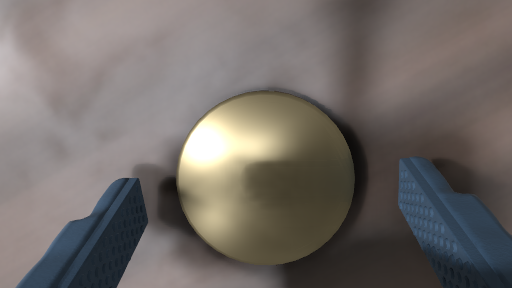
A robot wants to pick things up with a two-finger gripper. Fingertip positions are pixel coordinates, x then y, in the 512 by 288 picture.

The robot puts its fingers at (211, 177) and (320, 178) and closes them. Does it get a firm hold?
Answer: No

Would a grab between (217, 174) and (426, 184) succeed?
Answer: No

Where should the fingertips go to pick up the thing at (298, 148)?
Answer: [[155, 162], [378, 190]]

